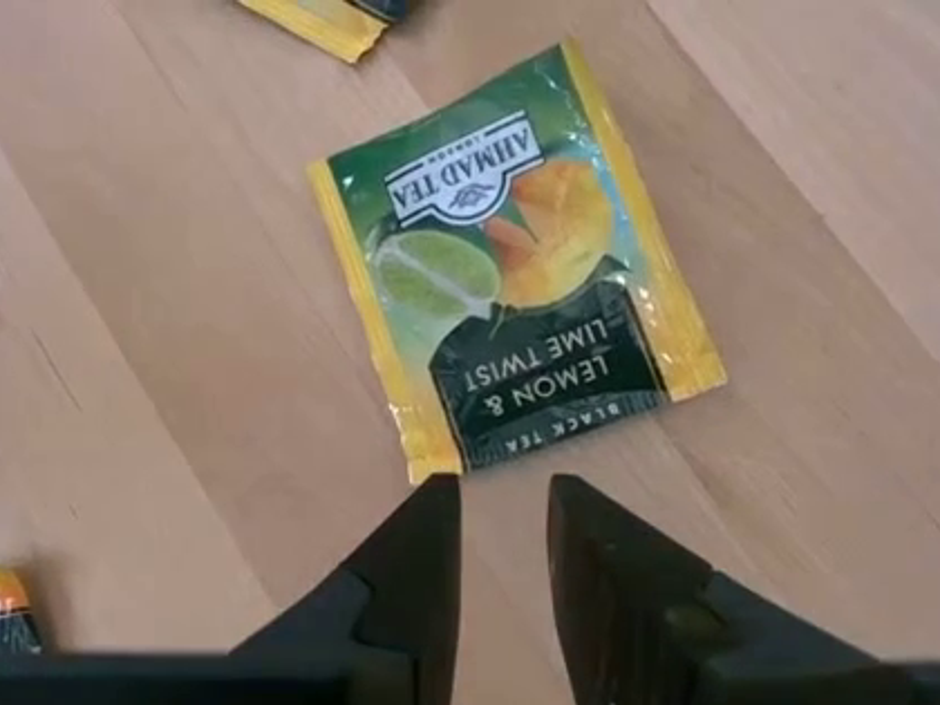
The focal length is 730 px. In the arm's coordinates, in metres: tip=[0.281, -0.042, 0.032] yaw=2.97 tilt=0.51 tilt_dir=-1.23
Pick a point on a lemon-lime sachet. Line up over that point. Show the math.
Lemon-lime sachet: at (513, 256)
Where the gripper would land: (544, 507)
Error right in the image ≈ -0.005 m
Error up in the image ≈ 0.051 m
Image right, in the arm's axes = (cos(yaw), sin(yaw)) = (cos(2.97), sin(2.97)) = (-0.985, 0.171)
Image up, in the arm's axes = (-sin(yaw), cos(yaw)) = (-0.171, -0.985)
Move = error right × image right + error up × image up = -0.005 × (-0.985, 0.171) + 0.051 × (-0.171, -0.985) = (-0.004, -0.051) m
New position = tip + move = (0.281, -0.042) + (-0.004, -0.051) = (0.277, -0.093) m
Distance to move = √((-0.004)² + (-0.051)²) = 0.051 m
Already lined up (within 0.02 m)? 0.051 ≥ 0.02, so no
